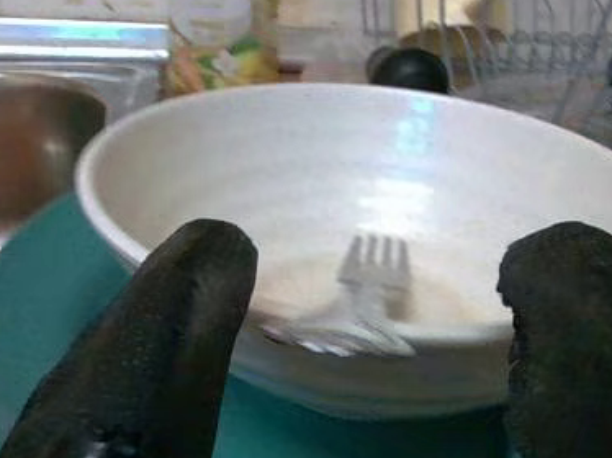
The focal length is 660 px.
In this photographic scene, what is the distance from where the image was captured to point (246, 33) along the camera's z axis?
1.480ft

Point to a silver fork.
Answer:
[352, 296]

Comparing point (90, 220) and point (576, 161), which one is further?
point (576, 161)

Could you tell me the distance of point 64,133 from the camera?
1.548 ft

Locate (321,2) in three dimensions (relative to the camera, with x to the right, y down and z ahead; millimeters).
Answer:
(13, -202, 574)

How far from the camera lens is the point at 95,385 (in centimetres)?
6.4

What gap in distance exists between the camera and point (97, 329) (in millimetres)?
74

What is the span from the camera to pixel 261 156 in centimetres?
25.0

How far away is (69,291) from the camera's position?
207 millimetres

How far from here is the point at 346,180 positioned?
25.9 cm

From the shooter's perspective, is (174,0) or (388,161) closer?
(388,161)

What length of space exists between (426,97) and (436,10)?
248mm

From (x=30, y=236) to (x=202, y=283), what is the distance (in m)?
0.15

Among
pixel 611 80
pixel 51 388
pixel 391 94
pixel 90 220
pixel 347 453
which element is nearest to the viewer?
pixel 51 388

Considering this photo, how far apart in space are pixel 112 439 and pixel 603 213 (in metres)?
0.18

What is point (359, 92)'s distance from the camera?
0.845 feet

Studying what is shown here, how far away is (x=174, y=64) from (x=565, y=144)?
0.33 m

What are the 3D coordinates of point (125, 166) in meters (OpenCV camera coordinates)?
(-0.055, -0.019, 0.200)
